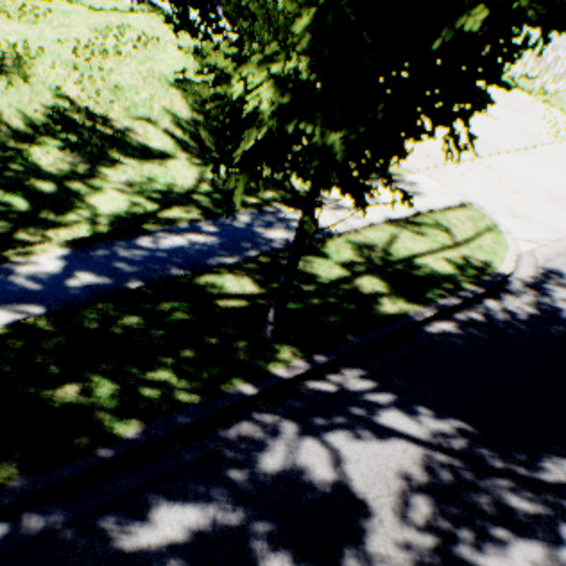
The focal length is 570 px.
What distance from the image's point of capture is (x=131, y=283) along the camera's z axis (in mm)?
7028

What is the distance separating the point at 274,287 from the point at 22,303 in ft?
10.7

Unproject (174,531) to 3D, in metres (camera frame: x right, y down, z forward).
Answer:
(-0.88, 2.03, 4.35)

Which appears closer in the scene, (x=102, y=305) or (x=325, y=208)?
(x=102, y=305)

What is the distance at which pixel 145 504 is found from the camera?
14.7ft

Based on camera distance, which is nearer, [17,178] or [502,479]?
[502,479]

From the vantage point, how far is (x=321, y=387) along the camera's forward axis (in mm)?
6481

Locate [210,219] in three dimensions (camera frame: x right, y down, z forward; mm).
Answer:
(-1157, -915, 9033)

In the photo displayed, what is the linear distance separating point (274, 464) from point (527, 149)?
1412cm

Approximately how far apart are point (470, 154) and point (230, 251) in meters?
8.95

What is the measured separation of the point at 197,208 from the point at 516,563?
6.65 metres

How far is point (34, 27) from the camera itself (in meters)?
12.9

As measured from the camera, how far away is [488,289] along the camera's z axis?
9374 mm

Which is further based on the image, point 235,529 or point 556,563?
point 556,563

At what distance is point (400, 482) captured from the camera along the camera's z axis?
18.2 feet

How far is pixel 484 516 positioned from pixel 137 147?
820cm

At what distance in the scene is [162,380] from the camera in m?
5.68

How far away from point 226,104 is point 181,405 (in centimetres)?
271

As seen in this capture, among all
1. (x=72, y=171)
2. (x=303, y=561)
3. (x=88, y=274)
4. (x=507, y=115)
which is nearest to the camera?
(x=303, y=561)

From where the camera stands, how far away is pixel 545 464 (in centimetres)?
638

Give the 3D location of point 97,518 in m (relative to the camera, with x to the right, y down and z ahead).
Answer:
(-1.50, 1.90, 4.23)

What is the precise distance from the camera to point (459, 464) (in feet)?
19.7

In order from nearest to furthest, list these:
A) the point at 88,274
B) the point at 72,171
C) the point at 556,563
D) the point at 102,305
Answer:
the point at 556,563
the point at 102,305
the point at 88,274
the point at 72,171
